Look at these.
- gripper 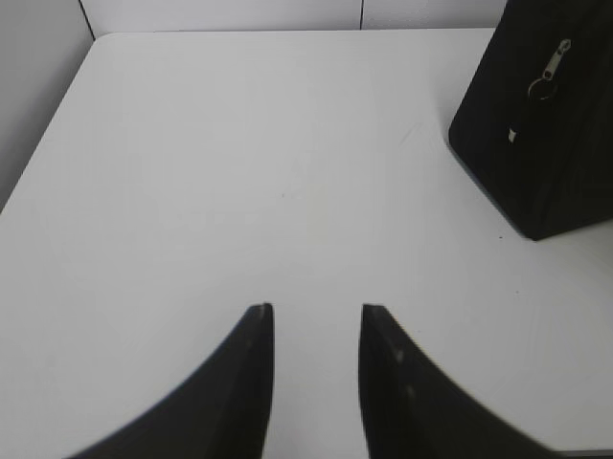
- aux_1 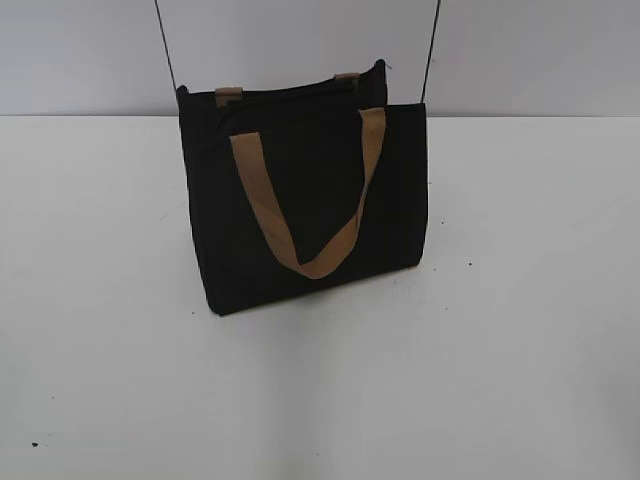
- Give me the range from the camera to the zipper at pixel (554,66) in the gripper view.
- It's roughly 14.6 inches from the lens.
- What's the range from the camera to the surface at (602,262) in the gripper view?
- Its depth is about 16.1 inches.
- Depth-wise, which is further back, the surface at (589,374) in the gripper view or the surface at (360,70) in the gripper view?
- The more distant is the surface at (360,70) in the gripper view.
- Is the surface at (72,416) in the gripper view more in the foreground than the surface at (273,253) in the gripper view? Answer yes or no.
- Yes.
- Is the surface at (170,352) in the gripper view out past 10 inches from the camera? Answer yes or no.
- Yes.
